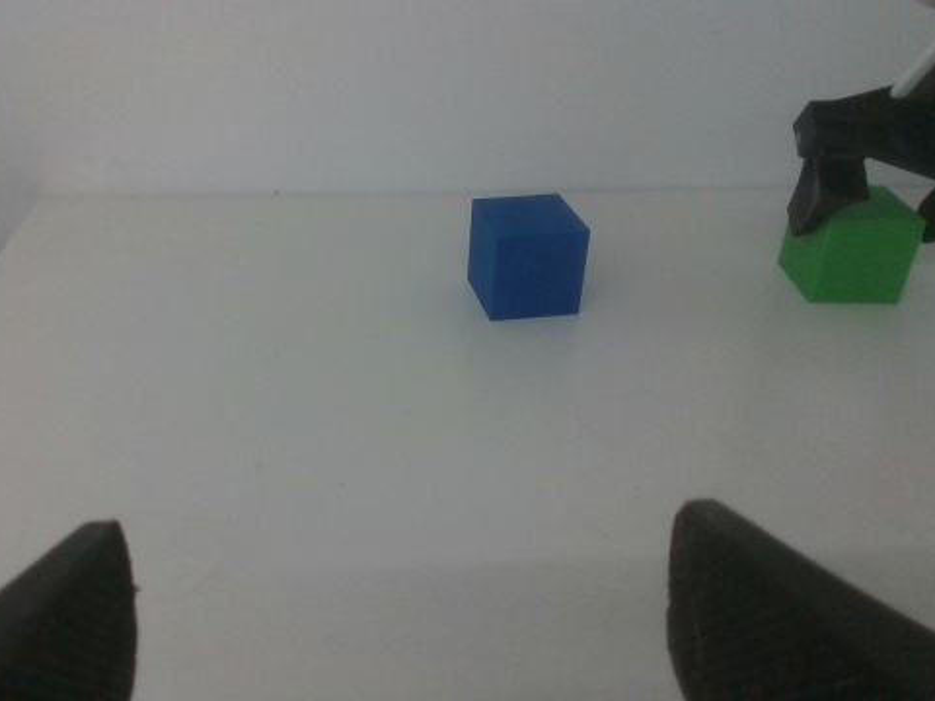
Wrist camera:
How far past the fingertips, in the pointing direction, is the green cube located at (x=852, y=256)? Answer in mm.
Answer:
366 millimeters
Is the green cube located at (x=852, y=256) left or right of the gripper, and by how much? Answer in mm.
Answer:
252 millimeters to the right
